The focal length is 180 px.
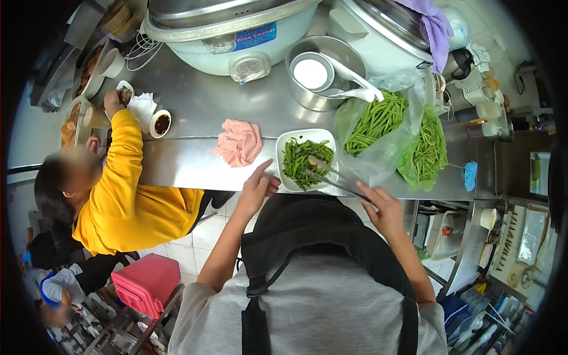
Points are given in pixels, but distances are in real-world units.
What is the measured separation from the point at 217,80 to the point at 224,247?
1.564ft

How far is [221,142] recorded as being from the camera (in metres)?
0.46

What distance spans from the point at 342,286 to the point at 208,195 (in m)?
0.82

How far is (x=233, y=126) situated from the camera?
45.1 centimetres

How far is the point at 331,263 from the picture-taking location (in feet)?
0.67

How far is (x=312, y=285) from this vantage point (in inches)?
7.24

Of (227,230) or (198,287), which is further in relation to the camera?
(227,230)

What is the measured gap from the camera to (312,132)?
0.46 m

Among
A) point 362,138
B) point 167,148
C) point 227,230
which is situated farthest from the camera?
point 167,148

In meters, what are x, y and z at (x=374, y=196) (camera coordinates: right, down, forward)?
(0.183, 0.021, 0.342)

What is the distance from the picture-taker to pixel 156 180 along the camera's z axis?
475mm

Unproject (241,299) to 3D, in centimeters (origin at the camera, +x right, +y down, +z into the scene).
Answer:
(-5.0, 13.1, 17.5)

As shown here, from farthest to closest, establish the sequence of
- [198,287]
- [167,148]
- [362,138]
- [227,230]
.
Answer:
1. [167,148]
2. [362,138]
3. [227,230]
4. [198,287]

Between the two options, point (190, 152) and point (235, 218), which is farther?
point (190, 152)

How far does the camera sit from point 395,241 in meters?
0.33

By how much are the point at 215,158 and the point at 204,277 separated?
307mm

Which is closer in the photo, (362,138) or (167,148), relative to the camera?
(362,138)

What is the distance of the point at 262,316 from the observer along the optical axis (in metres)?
0.15

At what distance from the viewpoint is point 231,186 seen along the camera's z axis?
488 millimetres

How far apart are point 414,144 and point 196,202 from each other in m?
0.84

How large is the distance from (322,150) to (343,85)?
0.22 m

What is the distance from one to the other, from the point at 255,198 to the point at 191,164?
0.795ft

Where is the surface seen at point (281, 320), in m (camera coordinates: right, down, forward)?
(-0.004, 0.140, 0.152)
